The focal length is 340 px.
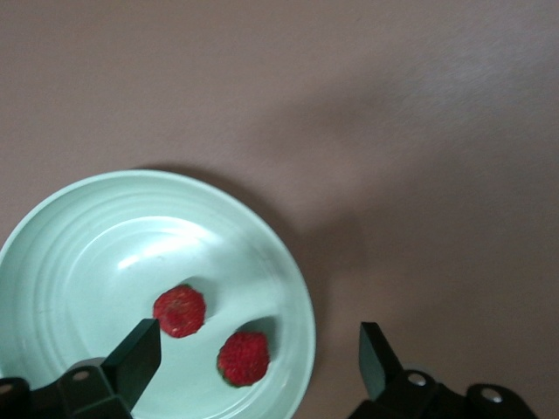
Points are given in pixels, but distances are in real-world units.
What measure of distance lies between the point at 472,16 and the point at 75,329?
1.027 ft

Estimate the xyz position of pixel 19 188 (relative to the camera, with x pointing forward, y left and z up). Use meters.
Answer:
(0.217, 0.170, 0.016)

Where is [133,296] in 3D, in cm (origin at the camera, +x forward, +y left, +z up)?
(21.9, 9.7, -5.4)

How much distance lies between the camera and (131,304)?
0.723 ft

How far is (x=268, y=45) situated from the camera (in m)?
0.200

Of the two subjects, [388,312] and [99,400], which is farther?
[388,312]

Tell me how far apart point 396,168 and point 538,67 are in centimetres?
9.9

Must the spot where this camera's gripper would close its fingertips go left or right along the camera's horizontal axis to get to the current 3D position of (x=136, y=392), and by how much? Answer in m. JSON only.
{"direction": "left", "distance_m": 0.045}

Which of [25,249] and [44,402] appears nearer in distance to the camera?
[44,402]

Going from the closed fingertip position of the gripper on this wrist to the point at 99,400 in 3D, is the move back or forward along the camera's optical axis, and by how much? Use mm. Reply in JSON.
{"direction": "back", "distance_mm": 77}

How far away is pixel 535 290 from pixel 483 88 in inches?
5.19

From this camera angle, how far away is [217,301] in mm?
217

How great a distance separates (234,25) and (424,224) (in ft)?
0.547

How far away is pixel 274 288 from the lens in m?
0.208

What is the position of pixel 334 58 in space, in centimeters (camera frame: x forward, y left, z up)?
(19.9, -3.1, 9.1)

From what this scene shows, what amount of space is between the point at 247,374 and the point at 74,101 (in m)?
0.197

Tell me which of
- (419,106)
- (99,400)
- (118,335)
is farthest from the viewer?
(118,335)

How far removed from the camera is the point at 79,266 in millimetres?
216

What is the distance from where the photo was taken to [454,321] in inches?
8.65

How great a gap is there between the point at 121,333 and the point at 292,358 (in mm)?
114

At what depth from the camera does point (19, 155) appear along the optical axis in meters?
0.214

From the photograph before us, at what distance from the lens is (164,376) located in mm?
226

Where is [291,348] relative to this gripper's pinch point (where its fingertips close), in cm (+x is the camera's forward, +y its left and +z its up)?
(4.4, -1.6, -2.1)

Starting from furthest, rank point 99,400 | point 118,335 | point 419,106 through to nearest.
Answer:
point 118,335 → point 419,106 → point 99,400

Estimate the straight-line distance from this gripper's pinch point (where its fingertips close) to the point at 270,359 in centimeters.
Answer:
5.9

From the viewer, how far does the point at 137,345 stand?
0.127 m

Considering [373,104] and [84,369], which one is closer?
[84,369]
